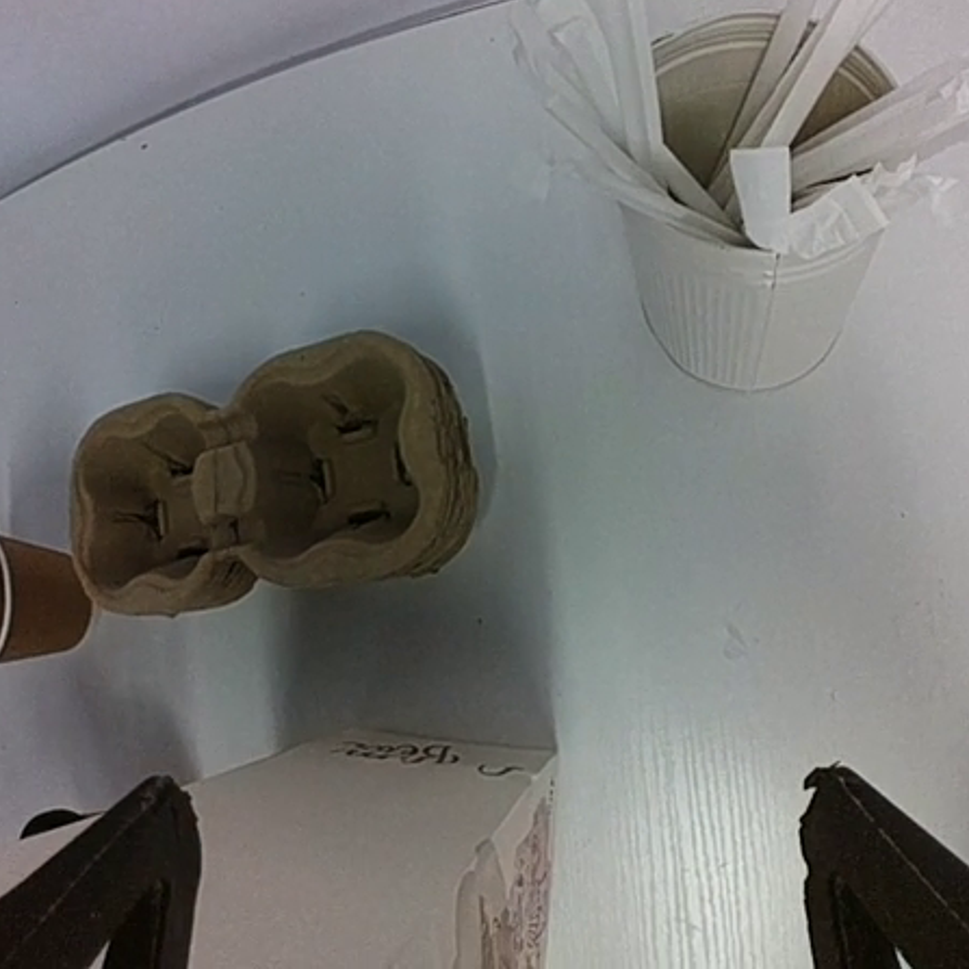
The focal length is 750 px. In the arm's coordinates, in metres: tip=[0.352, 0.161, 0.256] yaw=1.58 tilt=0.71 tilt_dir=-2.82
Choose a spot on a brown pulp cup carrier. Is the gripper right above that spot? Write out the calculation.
Brown pulp cup carrier: at (332, 475)
Where the gripper would land: (643, 667)
Error right in the image: about -0.139 m
Error up in the image: about 0.094 m
Image right, in the arm's axes = (cos(yaw), sin(yaw)) = (cos(1.58), sin(1.58)) = (-0.009, 1.000)
Image up, in the arm's axes = (-sin(yaw), cos(yaw)) = (-1.000, -0.009)
Move = error right * image right + error up * image up = -0.139 * (-0.009, 1.000) + 0.094 * (-1.000, -0.009) = (-0.093, -0.140) m
Target = tip + move = (0.352, 0.161) + (-0.093, -0.140) = (0.259, 0.021) m
Distance to move = sqrt((-0.093)^2 + (-0.140)^2) = 0.168 m
Lined up (within 0.02 m)? 0.168 >= 0.02, so no
